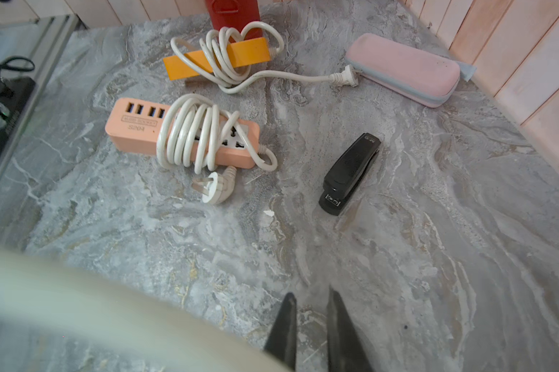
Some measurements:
For my lab report, what is the width of the black stapler at (350, 173)? Round it. Write numbers in words. Answer: three centimetres
distance camera the black stapler at (350, 173)
Round it. Write numbers in words. Answer: twenty-six centimetres
Tell me the distance between the camera and the pink case at (401, 65). Round it. Write numbers in words. Answer: thirty-seven centimetres
Find the real distance, not the image one, between the pink case at (401, 65) and the black stapler at (350, 173). Round it. Write numbers in words. Answer: twenty-one centimetres
What is the maximum extent of the black stapler at (350, 173)? Round it. Write numbers in words. Answer: eleven centimetres
